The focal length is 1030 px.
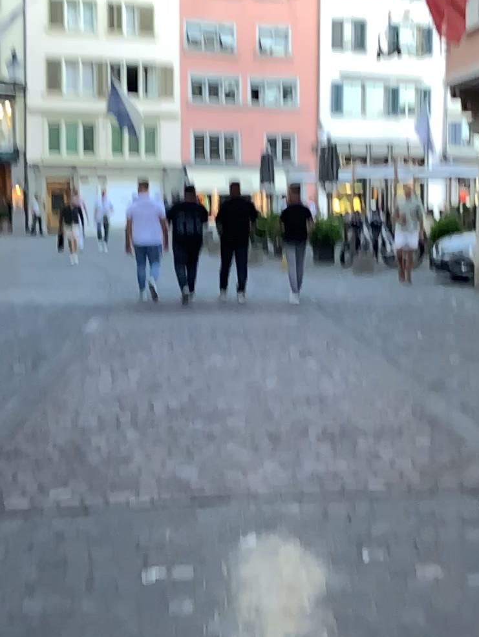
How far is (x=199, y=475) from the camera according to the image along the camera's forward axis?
171 inches

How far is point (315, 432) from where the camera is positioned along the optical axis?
16.1 ft

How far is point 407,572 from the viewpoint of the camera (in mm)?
3438

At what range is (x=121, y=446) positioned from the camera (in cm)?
474

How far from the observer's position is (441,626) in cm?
315

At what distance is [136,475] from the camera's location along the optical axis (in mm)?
4385

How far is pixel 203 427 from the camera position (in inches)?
197
